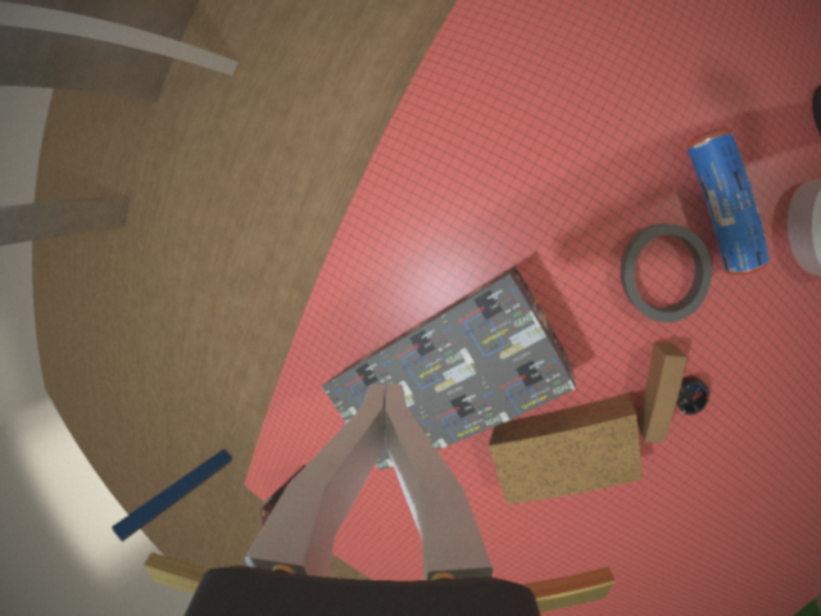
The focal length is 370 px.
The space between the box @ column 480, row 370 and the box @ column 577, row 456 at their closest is 0.025 meters.
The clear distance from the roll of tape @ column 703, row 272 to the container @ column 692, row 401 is 0.073 meters.
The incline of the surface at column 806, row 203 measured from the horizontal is 90°.
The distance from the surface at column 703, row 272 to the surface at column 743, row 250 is 0.049 meters.
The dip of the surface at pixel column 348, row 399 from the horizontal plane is 0°.
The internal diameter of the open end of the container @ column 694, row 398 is 0.034 meters.
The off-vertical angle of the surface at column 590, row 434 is 89°.
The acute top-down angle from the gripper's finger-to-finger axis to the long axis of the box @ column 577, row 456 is 21°.
